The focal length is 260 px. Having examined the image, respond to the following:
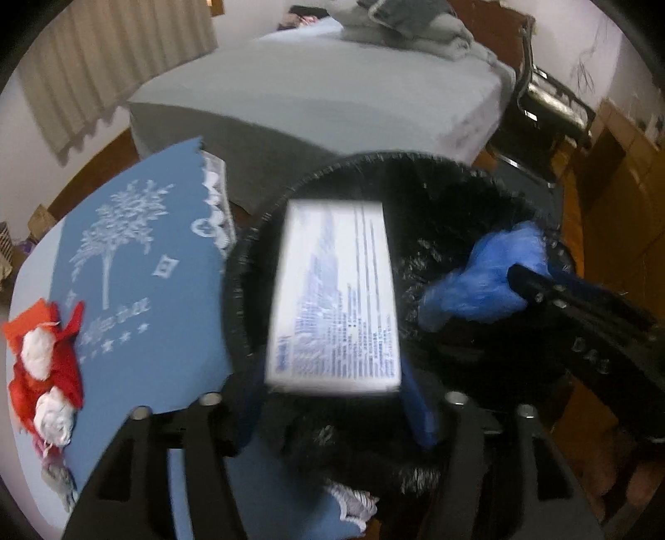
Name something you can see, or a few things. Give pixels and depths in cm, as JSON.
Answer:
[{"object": "blue-clothed bench", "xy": [137, 316], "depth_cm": 20.0}]

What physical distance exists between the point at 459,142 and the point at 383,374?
0.711 m

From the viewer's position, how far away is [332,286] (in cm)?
11.3

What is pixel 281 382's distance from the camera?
0.092 meters

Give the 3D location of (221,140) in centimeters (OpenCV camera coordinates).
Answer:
(-32.7, -41.9, 61.0)

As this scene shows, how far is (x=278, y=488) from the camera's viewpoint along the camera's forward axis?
14.2cm

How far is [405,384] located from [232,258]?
0.168m

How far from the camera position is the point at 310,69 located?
1.967ft

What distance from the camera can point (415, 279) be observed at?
34.6cm

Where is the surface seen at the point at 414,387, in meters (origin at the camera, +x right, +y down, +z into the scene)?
(0.030, 0.039, 0.086)

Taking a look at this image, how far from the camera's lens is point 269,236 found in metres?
0.228

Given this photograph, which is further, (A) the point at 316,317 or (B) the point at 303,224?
(B) the point at 303,224

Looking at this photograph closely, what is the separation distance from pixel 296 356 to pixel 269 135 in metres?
0.533

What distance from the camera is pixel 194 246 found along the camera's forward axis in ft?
0.781

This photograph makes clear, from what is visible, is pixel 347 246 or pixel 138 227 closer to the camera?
pixel 347 246

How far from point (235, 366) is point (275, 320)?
80mm

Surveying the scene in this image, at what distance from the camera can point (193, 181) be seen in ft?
0.944

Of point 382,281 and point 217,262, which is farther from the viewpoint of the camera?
point 217,262
